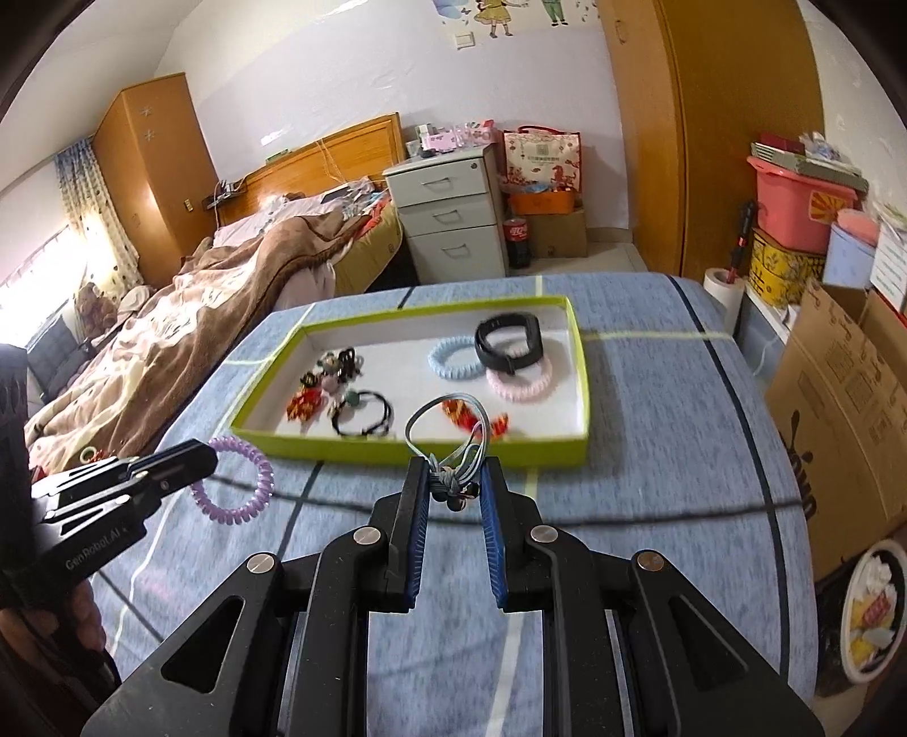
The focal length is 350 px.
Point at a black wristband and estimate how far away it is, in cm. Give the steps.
Position in the image: (492, 359)
Edge pixels: (475, 349), (541, 339)
Size in the image = √((541 − 475)² + (349 − 339)²) = 67 px
Real size ≈ 5.0 cm
Distance from the camera = focal length × real size ÷ size in the image = 350 × 5.0 ÷ 67 = 26.1 cm
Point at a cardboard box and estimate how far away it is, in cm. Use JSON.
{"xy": [555, 236], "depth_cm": 143.1}
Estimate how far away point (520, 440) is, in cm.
18.5
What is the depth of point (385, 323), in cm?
33.2
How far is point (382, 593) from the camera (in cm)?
6.2
